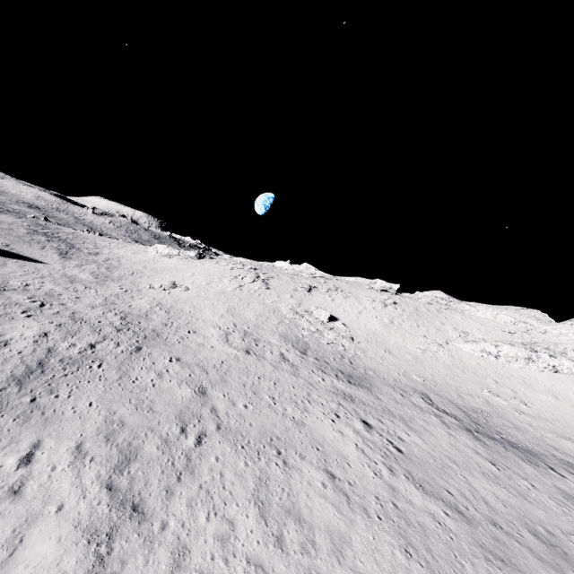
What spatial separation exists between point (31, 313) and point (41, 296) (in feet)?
17.8

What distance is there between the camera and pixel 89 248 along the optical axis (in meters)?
50.5

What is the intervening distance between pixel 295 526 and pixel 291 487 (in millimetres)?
1628

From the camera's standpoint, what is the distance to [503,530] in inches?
463

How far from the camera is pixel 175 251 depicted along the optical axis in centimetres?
5822

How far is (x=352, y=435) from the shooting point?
52.9ft

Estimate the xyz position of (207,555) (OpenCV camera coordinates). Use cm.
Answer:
(-241, 815, 870)

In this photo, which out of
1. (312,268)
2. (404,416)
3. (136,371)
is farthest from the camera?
(312,268)

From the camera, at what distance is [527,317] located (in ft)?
161

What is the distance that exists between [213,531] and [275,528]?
210cm

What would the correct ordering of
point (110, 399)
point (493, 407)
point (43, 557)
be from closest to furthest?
point (43, 557) → point (110, 399) → point (493, 407)

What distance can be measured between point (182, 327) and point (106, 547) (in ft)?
64.4

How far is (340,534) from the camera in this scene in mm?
10141

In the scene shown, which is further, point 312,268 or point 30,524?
point 312,268

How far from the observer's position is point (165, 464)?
11.5m

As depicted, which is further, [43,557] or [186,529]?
[186,529]

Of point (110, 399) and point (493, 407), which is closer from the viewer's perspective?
point (110, 399)

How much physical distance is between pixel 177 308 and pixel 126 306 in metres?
5.23

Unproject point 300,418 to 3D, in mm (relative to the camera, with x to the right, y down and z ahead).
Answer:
(808, 7640, 16688)

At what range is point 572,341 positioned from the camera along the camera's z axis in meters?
40.8

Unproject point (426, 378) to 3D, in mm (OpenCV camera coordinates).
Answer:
(14214, 9369, 29250)

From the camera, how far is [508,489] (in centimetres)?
1462

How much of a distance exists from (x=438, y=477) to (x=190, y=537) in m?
11.8
